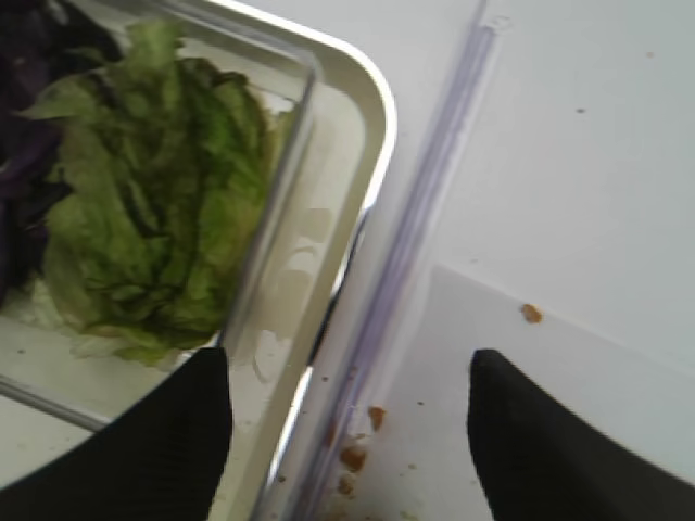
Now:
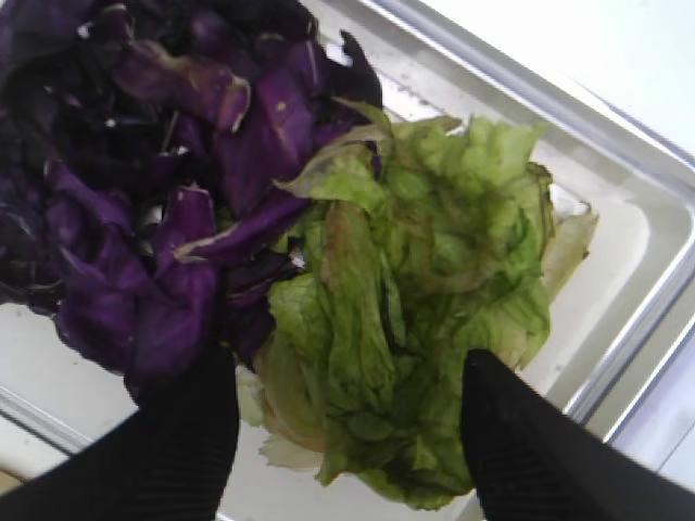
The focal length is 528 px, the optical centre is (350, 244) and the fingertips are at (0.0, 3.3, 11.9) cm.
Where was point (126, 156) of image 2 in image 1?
out of view
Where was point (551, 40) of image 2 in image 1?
out of view
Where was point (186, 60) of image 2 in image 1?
out of view
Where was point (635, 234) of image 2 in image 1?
[351, 124]
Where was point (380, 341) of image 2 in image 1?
[128, 226]
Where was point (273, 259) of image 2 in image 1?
[52, 191]
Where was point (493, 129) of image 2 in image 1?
[140, 29]
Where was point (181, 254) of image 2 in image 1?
out of view
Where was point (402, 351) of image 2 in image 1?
[155, 235]
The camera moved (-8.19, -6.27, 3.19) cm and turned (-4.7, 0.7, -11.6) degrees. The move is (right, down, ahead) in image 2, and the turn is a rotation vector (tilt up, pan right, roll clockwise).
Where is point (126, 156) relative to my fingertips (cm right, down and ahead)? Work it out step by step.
Match in image 1: out of view, so can't triangulate
Depth ≈ 14.0 cm
Right of the camera = (x − centre x) × depth / focal length = (126 − 350) × 14.0 / 528 = -5.9 cm
Down from the camera = (y − centre y) × depth / focal length = (156 − 244) × 14.0 / 528 = -2.3 cm
From the fingertips = (right, down, depth) − fingertips = (-5.9, -2.3, 14.0) − (0.0, 3.3, 11.9) = (-5.9, -5.6, 2.1) cm
Between the fingers? no
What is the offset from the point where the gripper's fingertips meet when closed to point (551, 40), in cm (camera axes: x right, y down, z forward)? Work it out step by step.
Match in image 1: out of view, so can't triangulate
Depth ≈ 16.5 cm
Right of the camera = (x − centre x) × depth / focal length = (551 − 350) × 16.5 / 528 = 6.3 cm
Down from the camera = (y − centre y) × depth / focal length = (40 − 244) × 16.5 / 528 = -6.4 cm
From the fingertips = (right, down, depth) − fingertips = (6.3, -6.4, 16.5) − (0.0, 3.3, 11.9) = (6.3, -9.7, 4.6) cm
Between the fingers? no
